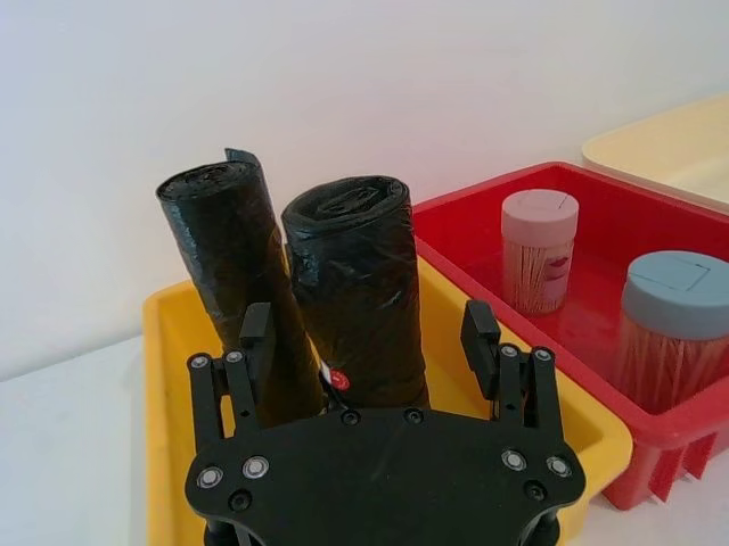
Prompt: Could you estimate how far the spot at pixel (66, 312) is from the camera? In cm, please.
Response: Looks like 41.0 cm.

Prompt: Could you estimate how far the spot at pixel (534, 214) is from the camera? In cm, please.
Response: Looks like 33.9 cm.

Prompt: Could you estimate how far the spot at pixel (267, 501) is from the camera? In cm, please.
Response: Looks like 10.2 cm.

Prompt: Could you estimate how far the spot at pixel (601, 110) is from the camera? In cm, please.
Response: Looks like 51.4 cm.

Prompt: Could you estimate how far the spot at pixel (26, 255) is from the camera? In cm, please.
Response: Looks like 37.4 cm.

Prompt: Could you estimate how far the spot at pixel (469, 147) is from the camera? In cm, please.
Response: Looks like 47.4 cm.

